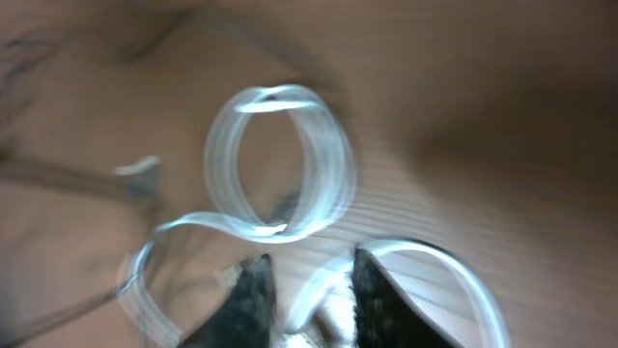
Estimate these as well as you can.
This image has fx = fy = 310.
In this image, the depth of the spot at pixel (352, 328) is roughly 17.1 centimeters.
The camera sees the spot at pixel (359, 43) at a depth of 16.6 centimeters.
The vector from the spot at pixel (86, 82) to the spot at pixel (127, 313) has a length of 19.4 centimeters.
Between the spot at pixel (411, 116) and the spot at pixel (439, 164), the distance is 2.7 centimeters.
